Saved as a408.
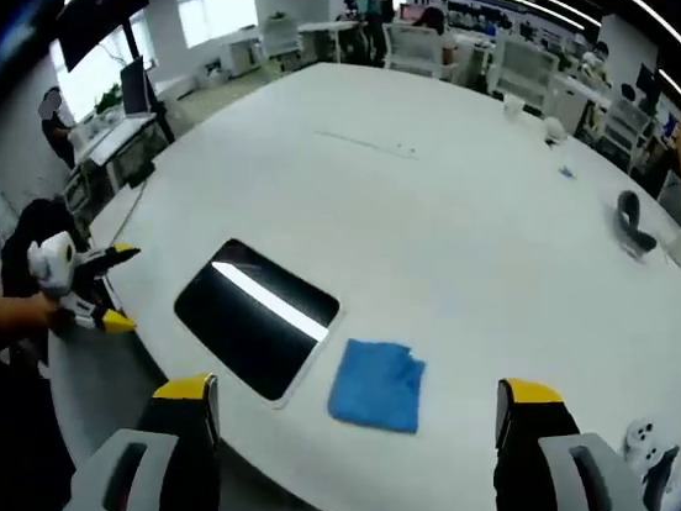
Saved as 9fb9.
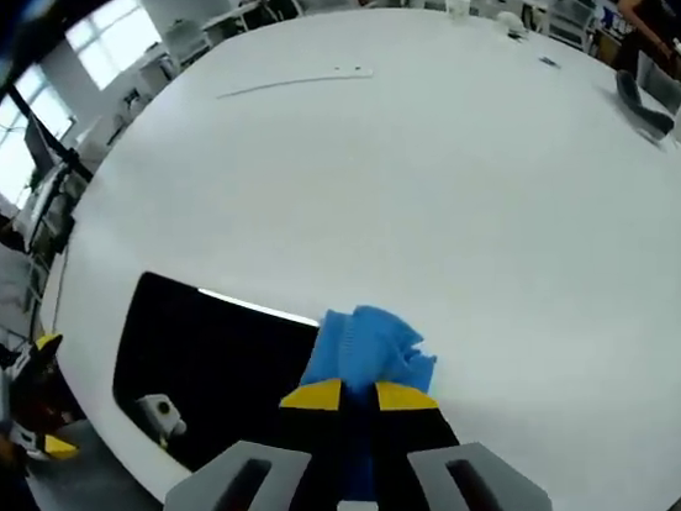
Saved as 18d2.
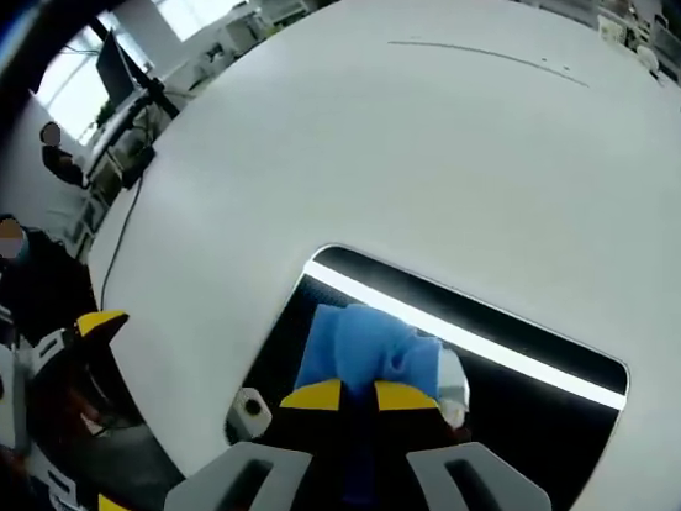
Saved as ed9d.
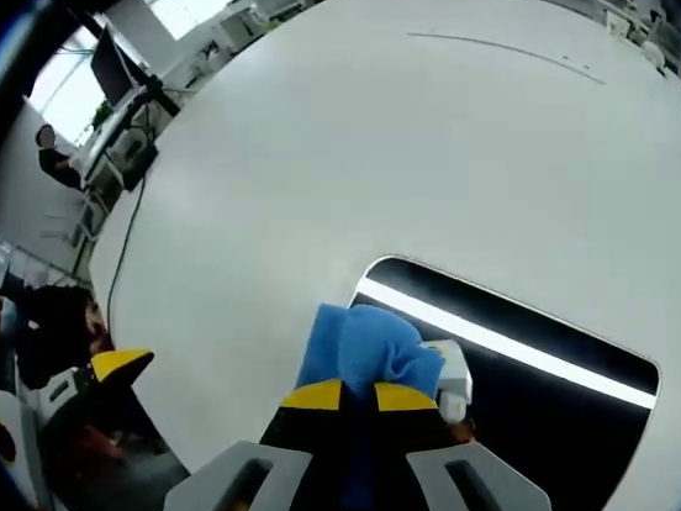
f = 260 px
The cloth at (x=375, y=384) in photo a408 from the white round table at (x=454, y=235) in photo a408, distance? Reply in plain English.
They're about 26.0 cm apart.

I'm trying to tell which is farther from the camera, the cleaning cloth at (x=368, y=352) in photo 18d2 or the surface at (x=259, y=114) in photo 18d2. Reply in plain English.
The farther one is the surface at (x=259, y=114) in photo 18d2.

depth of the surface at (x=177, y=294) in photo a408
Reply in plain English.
36.0 cm.

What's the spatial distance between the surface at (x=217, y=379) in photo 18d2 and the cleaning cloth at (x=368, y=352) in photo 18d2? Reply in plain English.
I get 12.7 cm.

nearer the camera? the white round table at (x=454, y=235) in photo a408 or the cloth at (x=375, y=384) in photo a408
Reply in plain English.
It looks like the cloth is nearer.

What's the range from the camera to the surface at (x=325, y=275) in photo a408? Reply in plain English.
Its depth is about 36.1 cm.

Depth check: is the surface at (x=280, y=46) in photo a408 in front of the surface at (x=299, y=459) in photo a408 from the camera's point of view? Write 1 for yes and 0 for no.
0

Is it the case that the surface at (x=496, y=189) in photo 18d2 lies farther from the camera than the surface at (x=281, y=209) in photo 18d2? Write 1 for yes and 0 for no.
0

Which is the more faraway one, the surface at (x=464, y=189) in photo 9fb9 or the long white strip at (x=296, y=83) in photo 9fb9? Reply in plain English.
The long white strip at (x=296, y=83) in photo 9fb9 is deeper.

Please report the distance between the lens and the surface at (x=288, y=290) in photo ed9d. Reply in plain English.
I'd estimate 17.2 cm.

